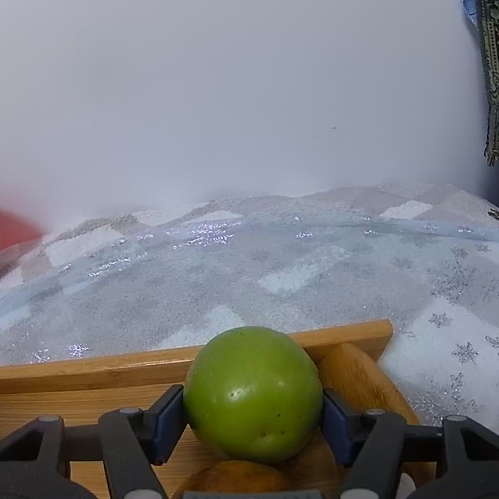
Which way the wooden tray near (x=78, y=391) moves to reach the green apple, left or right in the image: right.
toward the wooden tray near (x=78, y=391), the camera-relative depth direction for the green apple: farther
